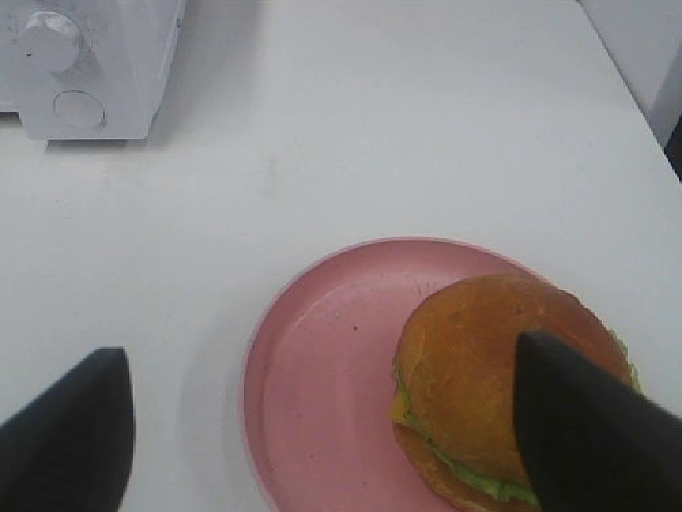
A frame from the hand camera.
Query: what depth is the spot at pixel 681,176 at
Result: Approx. 61.2 cm.
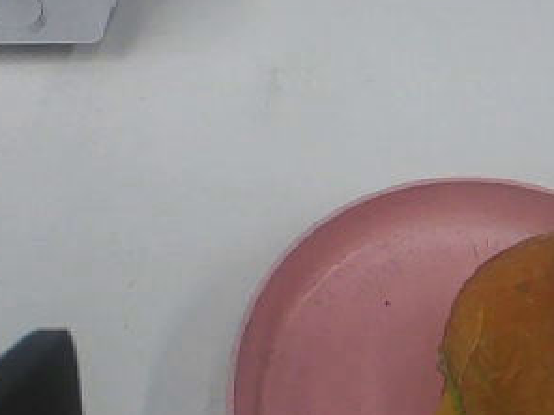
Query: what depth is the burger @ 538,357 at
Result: Approx. 29.7 cm.
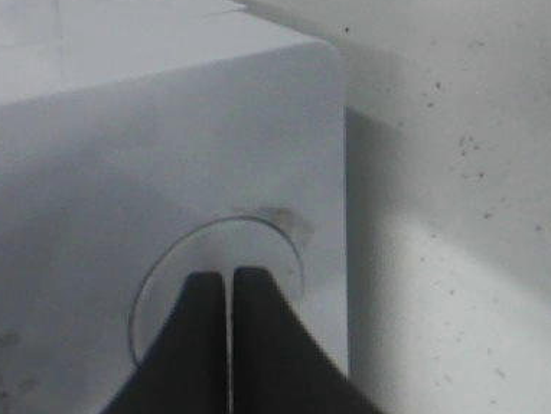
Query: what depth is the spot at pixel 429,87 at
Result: Approx. 13.9 cm.
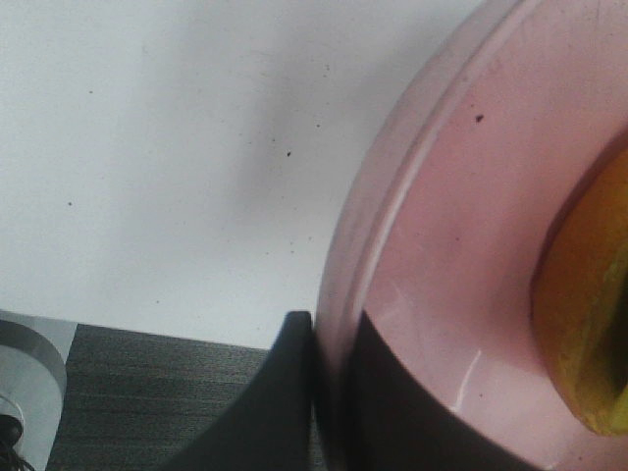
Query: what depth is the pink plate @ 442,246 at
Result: Approx. 13.1 cm.
